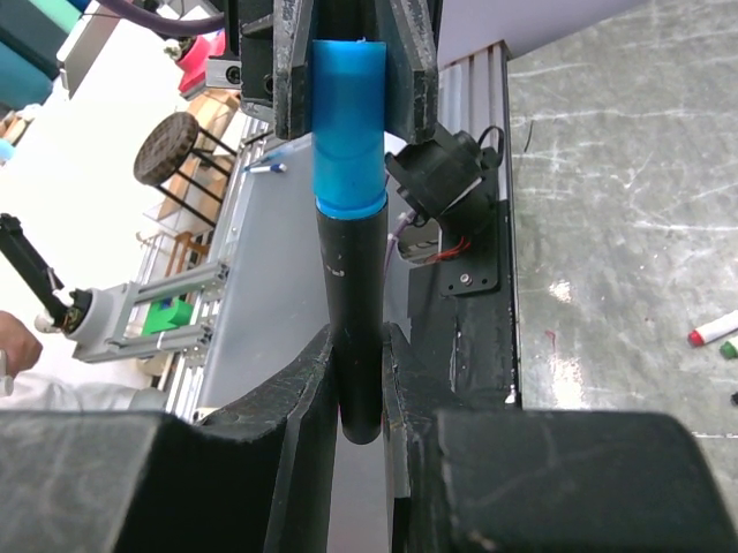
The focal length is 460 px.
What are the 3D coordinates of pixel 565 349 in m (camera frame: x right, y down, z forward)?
(0.177, 0.071, 0.426)

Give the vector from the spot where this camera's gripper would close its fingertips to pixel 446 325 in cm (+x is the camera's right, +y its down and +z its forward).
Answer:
(8.2, 3.9, 35.6)

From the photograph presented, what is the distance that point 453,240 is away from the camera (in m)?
0.53

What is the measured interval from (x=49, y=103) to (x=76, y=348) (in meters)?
1.58

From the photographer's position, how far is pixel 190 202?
6.643ft

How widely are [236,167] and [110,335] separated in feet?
1.38

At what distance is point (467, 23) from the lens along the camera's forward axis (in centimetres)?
63.9

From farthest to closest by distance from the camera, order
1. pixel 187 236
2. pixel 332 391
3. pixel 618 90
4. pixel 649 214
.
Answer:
pixel 187 236
pixel 618 90
pixel 649 214
pixel 332 391

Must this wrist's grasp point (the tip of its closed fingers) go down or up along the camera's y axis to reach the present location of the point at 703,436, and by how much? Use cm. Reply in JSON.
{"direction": "down", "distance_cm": 10.4}

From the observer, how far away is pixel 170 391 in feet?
2.56

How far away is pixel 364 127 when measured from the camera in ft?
0.27

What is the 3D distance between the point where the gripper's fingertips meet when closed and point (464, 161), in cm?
32.1

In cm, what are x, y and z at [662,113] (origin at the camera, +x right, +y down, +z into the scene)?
(30.0, -16.9, 47.2)

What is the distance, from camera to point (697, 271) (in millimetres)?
391

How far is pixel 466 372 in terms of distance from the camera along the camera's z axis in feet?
1.53

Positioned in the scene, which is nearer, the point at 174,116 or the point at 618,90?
the point at 618,90

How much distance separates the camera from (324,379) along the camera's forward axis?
97 millimetres

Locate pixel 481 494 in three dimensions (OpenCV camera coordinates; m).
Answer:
(0.007, 0.015, 0.030)

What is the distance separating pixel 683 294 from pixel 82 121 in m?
2.38

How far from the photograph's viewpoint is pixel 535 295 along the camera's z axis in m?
0.47

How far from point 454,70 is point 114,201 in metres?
1.94

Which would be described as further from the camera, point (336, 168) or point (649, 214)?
point (649, 214)

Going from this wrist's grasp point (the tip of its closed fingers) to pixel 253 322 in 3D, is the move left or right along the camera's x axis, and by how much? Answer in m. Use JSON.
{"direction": "left", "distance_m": 0.190}

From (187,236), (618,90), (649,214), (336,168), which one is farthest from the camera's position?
(187,236)

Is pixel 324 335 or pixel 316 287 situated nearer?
pixel 324 335

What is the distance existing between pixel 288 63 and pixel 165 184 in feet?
7.08

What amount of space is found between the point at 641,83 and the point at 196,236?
6.398 ft
